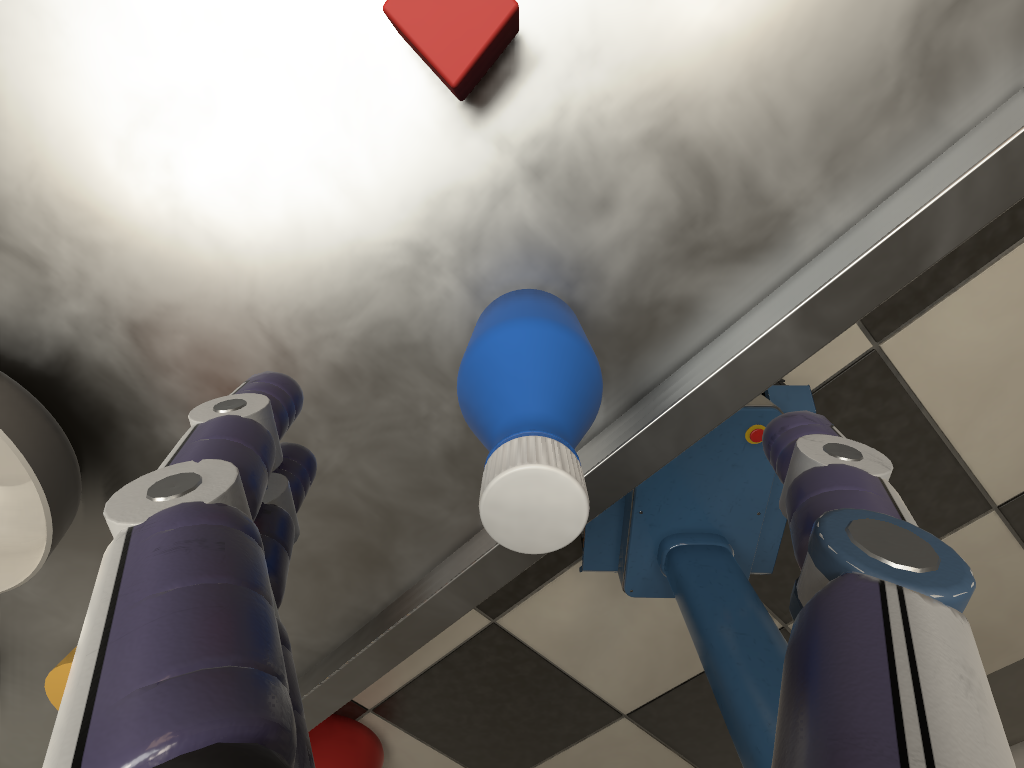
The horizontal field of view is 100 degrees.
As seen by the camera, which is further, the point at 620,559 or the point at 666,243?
the point at 620,559

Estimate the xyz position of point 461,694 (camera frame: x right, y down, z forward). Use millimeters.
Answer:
(-202, 1243, 1728)

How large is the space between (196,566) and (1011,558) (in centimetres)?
221.8

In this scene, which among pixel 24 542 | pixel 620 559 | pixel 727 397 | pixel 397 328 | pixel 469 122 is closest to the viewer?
pixel 469 122

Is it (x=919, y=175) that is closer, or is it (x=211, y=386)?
(x=919, y=175)

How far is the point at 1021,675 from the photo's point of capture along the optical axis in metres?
1.625

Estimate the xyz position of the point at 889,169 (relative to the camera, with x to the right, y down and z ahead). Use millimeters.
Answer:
(196, -111, 224)

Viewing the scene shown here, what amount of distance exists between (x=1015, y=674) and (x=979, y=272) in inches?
64.69

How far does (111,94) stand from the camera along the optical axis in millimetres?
220

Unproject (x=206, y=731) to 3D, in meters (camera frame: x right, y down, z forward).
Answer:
(-0.026, 0.030, 0.037)

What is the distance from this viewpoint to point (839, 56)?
20.7 cm

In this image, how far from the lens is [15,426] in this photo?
0.240 m

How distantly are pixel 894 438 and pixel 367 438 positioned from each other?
1.549 metres

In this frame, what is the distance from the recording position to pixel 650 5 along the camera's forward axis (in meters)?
0.201

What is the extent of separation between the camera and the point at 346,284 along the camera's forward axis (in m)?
0.253

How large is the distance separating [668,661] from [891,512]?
1927 millimetres

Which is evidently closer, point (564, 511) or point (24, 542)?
point (564, 511)

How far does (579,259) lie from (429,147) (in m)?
0.099

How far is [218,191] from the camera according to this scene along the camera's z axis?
9.28 inches

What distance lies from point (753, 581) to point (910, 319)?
3.065 ft

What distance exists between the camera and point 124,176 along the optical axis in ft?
0.767

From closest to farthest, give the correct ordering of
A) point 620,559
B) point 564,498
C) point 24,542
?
point 564,498
point 24,542
point 620,559

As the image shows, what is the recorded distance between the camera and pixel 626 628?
5.145 ft
